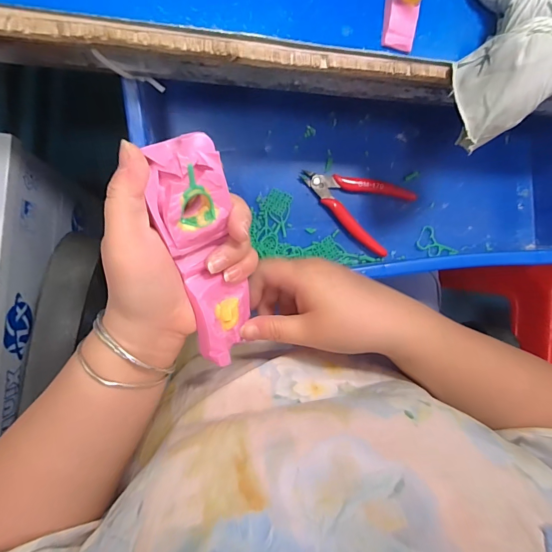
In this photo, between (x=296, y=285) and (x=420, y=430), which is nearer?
(x=420, y=430)

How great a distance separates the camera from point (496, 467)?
0.193 m

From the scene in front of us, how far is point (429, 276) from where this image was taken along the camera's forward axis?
48.2cm

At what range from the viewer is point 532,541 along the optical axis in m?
0.166

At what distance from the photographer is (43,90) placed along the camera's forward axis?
33.69 inches

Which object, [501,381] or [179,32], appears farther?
[501,381]

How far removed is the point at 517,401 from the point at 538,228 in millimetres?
234

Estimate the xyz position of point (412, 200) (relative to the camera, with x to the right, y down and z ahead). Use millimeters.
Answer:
(148, -83, 395)

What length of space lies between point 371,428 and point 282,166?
0.885 feet

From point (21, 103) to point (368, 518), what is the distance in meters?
1.040

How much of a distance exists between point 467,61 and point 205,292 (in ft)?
0.767

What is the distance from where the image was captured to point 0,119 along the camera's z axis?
826 mm

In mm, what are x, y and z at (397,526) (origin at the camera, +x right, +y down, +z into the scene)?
(59, 123, 177)

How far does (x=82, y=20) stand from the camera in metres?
0.220

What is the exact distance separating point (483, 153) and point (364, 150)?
132mm

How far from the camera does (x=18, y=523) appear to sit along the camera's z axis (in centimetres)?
22.3

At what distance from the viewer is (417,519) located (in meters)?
0.177

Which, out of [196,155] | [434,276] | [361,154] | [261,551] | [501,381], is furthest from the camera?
[434,276]

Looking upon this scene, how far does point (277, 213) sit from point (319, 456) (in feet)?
0.836

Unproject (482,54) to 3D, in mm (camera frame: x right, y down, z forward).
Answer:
(136, -145, 237)

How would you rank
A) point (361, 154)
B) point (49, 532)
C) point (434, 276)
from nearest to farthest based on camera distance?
1. point (49, 532)
2. point (361, 154)
3. point (434, 276)

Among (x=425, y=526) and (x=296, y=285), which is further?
(x=296, y=285)

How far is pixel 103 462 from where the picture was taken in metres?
0.232
